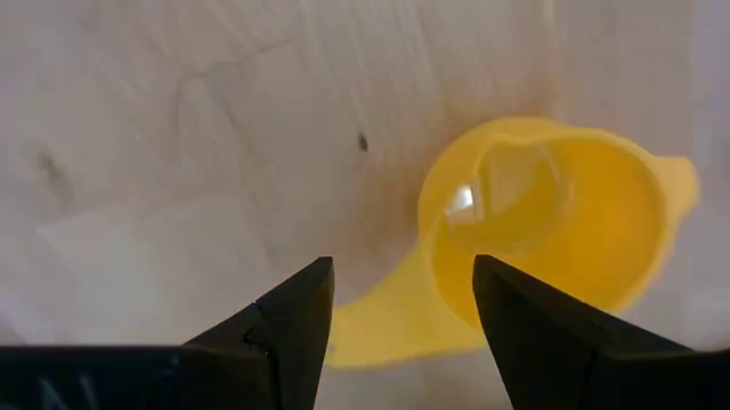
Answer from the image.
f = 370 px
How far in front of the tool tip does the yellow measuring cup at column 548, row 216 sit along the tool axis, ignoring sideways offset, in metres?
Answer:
Approximately 0.046 m.
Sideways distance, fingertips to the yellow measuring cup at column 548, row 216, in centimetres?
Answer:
Right: 6.4 cm.
